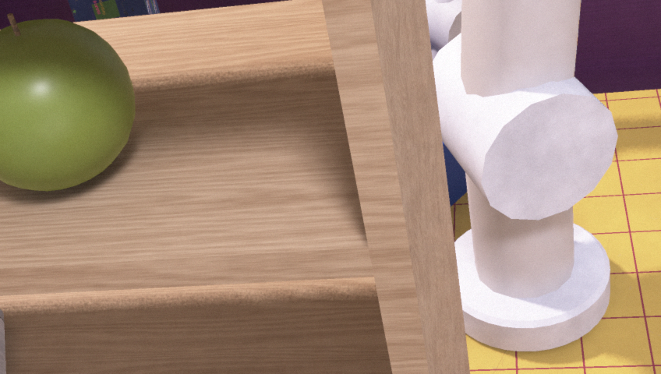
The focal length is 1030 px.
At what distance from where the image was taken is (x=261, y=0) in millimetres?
1116

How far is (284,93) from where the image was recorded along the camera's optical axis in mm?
520

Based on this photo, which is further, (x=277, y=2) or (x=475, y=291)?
(x=475, y=291)

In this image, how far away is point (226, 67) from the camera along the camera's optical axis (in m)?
0.550

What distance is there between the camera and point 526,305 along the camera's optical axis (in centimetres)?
81.7

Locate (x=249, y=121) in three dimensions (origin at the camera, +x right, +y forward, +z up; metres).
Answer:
(-0.040, 0.505, 0.032)

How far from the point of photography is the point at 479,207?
789 millimetres

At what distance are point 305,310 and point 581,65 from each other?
603 mm

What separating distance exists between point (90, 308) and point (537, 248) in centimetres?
33.9

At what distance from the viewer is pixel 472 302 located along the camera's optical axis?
0.830 m

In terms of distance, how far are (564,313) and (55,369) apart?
0.392 metres

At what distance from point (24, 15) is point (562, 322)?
27.66 inches

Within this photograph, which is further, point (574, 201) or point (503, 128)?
point (574, 201)

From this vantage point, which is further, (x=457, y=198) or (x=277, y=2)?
(x=457, y=198)

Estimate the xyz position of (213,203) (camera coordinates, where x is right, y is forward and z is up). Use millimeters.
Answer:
(-52, 458, -7)

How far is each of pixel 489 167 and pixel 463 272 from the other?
17.3 cm

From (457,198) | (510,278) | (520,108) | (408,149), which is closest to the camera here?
(408,149)

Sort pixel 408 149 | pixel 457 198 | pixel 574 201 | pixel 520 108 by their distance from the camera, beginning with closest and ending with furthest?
pixel 408 149 → pixel 520 108 → pixel 574 201 → pixel 457 198

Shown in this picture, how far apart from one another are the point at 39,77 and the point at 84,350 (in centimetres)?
25.5

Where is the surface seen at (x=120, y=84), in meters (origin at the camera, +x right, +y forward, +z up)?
(-0.094, 0.462, 0.046)

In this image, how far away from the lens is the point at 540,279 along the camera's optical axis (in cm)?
81.2

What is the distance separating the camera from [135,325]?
0.653m

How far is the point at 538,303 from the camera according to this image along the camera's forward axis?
0.817m
